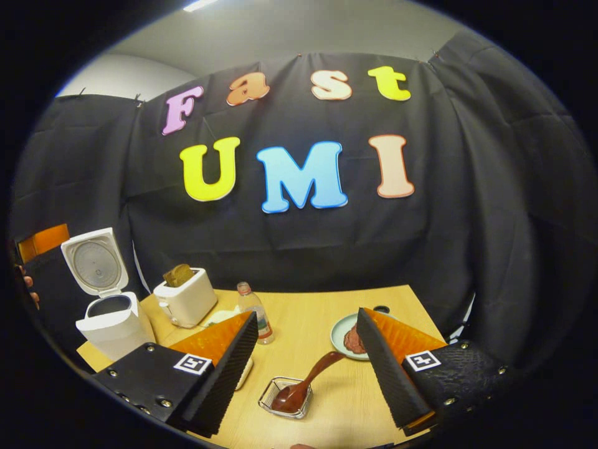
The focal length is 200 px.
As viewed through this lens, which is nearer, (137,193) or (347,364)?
(347,364)

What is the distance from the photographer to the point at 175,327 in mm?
538

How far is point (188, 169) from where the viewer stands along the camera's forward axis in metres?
0.850

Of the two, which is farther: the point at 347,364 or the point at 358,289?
the point at 358,289

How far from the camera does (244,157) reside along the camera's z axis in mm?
828

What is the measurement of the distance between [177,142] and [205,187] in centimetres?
35.3

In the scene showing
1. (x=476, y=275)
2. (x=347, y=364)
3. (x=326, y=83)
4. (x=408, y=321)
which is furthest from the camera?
(x=326, y=83)

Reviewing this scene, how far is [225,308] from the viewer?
2.209ft

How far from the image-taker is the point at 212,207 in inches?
34.22

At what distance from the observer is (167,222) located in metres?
0.890

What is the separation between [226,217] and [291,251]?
1.105 feet

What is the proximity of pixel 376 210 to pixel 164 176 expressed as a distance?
1035 millimetres

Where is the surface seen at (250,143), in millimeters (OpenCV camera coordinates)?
(-217, -410, 818)

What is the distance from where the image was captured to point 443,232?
2.340ft

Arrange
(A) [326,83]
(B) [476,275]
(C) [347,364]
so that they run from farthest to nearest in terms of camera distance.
(A) [326,83] → (B) [476,275] → (C) [347,364]

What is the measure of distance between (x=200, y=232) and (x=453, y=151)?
49.89 inches

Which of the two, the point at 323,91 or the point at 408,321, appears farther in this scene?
the point at 323,91

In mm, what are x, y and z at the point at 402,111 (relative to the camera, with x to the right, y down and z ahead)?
(468, -598, 706)

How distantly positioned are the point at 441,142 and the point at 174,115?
4.497 ft

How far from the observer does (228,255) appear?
0.884 m

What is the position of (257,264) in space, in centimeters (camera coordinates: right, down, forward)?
(-18.5, 19.8, 87.0)

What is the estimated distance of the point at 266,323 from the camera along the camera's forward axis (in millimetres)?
474

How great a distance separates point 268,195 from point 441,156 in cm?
79.6
